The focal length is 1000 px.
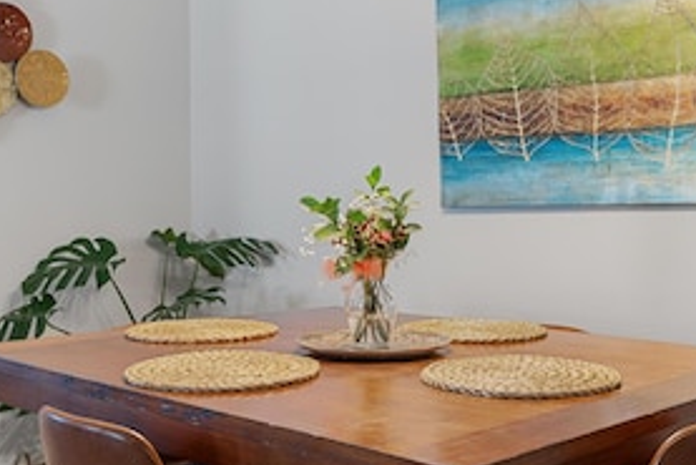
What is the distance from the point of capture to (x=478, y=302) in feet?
10.1

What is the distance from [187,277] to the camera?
417 cm

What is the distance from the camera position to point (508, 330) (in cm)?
228

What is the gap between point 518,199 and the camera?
2.92m

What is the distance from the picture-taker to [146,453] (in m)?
1.51

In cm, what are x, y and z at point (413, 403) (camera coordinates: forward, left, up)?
(161, -11, -27)

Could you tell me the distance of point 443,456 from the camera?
1277 mm

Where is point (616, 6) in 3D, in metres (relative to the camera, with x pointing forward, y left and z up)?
(2.64, -0.73, 0.61)

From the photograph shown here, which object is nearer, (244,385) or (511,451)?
(511,451)

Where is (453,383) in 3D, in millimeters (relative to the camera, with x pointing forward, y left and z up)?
(1685, -178, -251)

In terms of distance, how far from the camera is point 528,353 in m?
2.07

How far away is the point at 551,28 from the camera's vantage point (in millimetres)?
2798

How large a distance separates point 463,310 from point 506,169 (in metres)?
0.48

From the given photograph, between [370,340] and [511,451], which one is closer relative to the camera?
[511,451]

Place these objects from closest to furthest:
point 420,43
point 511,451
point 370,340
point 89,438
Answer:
point 511,451 → point 89,438 → point 370,340 → point 420,43

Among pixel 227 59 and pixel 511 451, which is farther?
pixel 227 59

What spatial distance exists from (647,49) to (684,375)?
1.10 meters

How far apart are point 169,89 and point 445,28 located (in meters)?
1.49

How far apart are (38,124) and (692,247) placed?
7.97 feet

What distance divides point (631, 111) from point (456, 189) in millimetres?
664

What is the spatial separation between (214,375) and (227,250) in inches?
79.2

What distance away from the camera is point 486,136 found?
2999 mm

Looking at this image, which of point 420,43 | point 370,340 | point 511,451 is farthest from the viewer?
point 420,43
